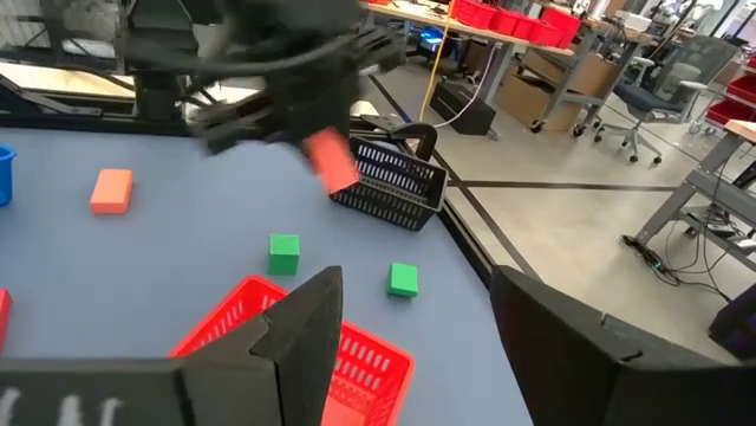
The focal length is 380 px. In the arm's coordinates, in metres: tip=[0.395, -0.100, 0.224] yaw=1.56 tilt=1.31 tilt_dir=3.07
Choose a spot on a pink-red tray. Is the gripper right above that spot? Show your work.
Pink-red tray: pixel (369, 369)
Going straight down, the gripper lands: below the picture
Offset right in the picture ≈ 0.030 m
Offset up in the picture ≈ 0.100 m
Picture right, in the arm's axes = (cos(yaw), sin(yaw)) = (cos(1.56), sin(1.56)) = (0.011, 1.000)
Picture up, in the arm's axes = (-sin(yaw), cos(yaw)) = (-1.000, 0.011)
Move = offset right × picture right + offset up × picture up = 0.030 × (0.011, 1.000) + 0.100 × (-1.000, 0.011) = (-0.100, 0.031) m
Target = tip + move = (0.395, -0.100) + (-0.100, 0.031) = (0.295, -0.069) m
Distance to move = √((-0.100)² + 0.031²) = 0.105 m
Lined up (within 0.02 m)? 0.105 ≥ 0.02, so no
